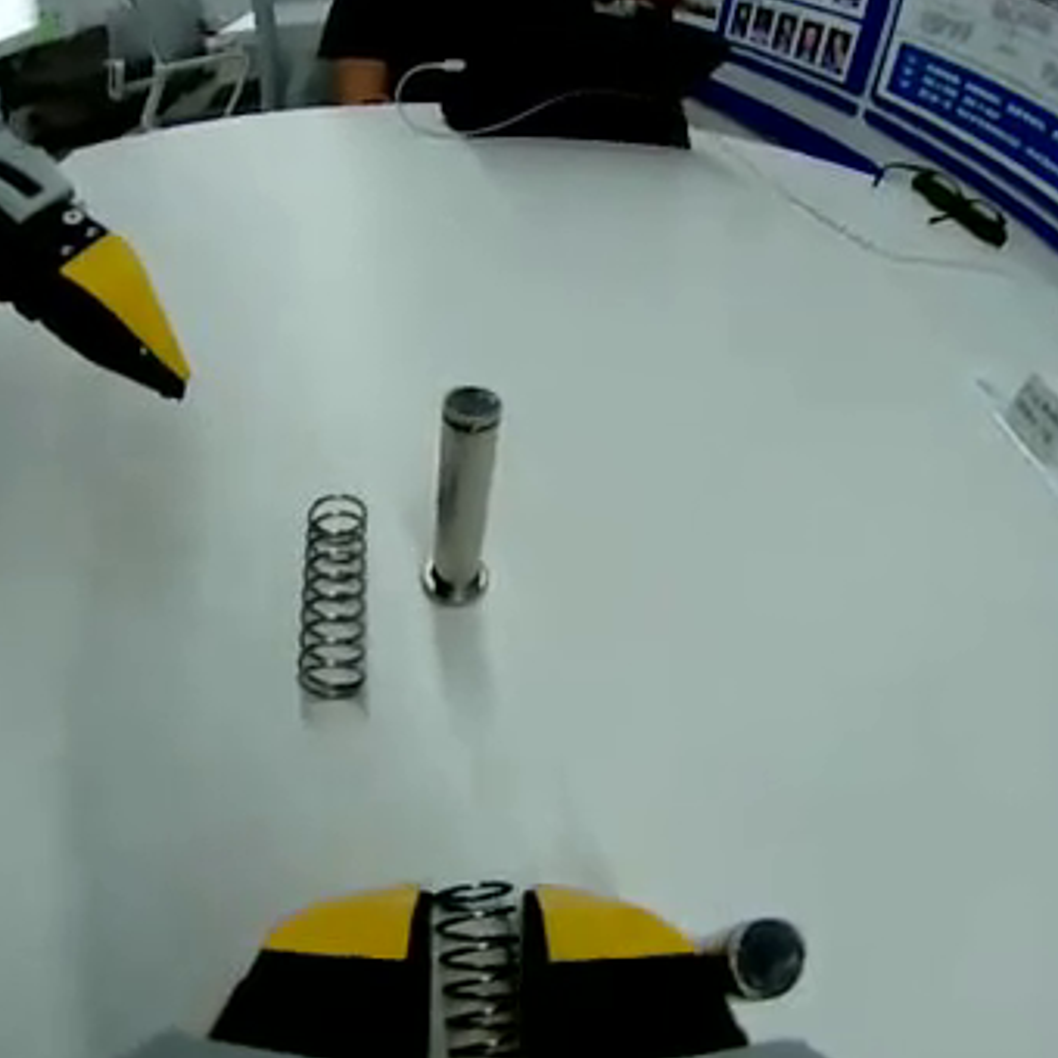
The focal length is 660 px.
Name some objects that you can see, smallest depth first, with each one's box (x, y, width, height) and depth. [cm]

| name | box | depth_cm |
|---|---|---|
| silver metal pin | [423, 386, 78, 221] | 12.0 |
| black laptop | [436, 6, 292, 143] | 41.3 |

